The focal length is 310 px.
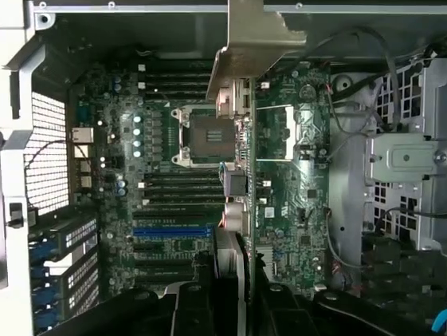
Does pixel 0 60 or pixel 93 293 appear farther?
pixel 93 293

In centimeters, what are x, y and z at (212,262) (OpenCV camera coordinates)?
(-0.5, 4.1, 13.5)

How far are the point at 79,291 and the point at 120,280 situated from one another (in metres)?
0.08

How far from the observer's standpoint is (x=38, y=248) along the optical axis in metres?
0.26

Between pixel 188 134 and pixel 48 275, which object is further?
pixel 188 134

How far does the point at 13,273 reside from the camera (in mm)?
230

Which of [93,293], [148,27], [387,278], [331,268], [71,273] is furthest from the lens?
[331,268]

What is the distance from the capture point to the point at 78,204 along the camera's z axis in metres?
0.36

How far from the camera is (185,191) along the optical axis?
0.39 meters

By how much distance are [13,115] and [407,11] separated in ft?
1.05

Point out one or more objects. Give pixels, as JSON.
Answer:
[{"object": "gpu", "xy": [249, 186]}]

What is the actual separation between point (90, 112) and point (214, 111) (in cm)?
15.0

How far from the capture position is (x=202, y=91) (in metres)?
0.38

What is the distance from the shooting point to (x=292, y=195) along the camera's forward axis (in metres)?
0.40

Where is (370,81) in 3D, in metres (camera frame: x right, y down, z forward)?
(0.188, -0.111, 0.410)

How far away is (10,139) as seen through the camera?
0.23 metres

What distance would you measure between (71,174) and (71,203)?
33 millimetres

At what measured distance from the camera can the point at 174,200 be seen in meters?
0.38
